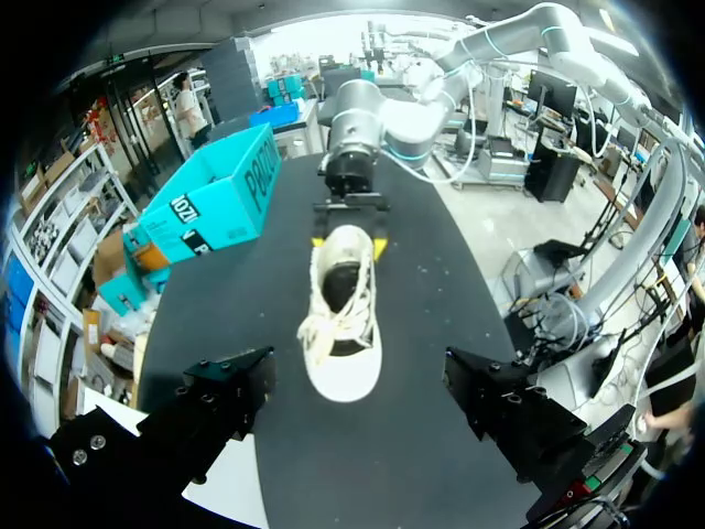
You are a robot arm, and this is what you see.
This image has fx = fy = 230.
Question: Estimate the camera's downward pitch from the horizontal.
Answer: approximately 50°

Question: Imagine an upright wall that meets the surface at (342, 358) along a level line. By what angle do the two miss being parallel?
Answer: approximately 66°

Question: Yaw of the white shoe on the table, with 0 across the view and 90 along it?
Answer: approximately 86°

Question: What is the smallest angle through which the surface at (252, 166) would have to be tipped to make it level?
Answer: approximately 90°

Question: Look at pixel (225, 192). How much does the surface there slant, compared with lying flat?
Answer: approximately 89°

